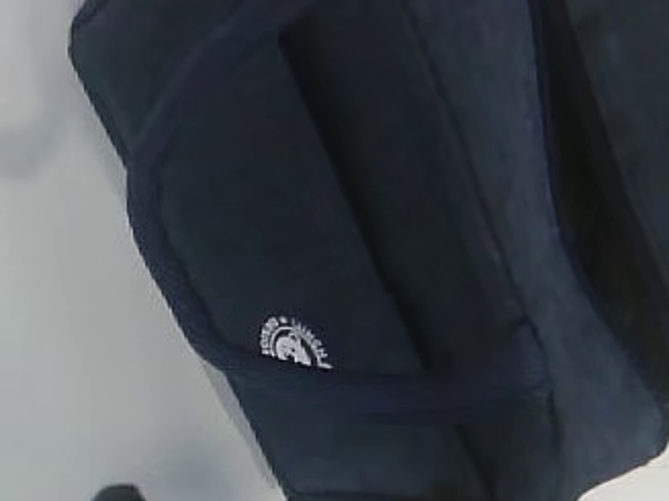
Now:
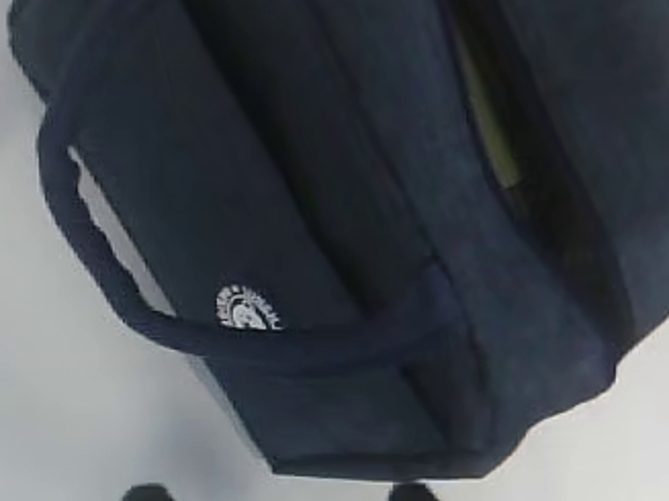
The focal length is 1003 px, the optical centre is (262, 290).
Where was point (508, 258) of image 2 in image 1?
[584, 324]
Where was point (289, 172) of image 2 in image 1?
[370, 216]
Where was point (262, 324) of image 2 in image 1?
[308, 358]
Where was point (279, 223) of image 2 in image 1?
[349, 264]
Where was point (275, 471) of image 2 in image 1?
out of view
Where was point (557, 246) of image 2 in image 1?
[618, 312]
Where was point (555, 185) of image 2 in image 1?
[621, 251]
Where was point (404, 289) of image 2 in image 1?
[486, 346]
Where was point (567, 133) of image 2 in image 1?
[639, 203]
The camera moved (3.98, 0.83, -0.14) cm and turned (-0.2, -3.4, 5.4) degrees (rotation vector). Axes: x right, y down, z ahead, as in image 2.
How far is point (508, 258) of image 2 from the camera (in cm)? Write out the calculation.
Match in image 1: (584, 324)
Lens distortion: small
With the camera's turn undone = (584, 324) rotated by (0.2, 3.4, -5.4) degrees = (653, 287)
Parallax in x = 653 - 508 = 145 px
Pixels from centre = 653 - 262 = 391 px
Depth = (focal length * move right - pixels from centre * move ahead) / parallax = (1003 * 3.98 - 391 * (-0.14)) / 145 = (3991.94 - (-54.74)) / 145 = 4046.68 / 145 = 27.9 cm
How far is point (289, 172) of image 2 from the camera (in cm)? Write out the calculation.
Match in image 1: (370, 216)
Lens distortion: small
With the camera's turn undone = (370, 216) rotated by (0.2, 3.4, -5.4) degrees = (423, 199)
Parallax in x = 423 - 289 = 134 px
Pixels from centre = 423 - 262 = 161 px
Depth = (focal length * move right - pixels from centre * move ahead) / parallax = (1003 * 3.98 - 161 * (-0.14)) / 134 = (3991.94 - (-22.54)) / 134 = 4014.48 / 134 = 30.0 cm
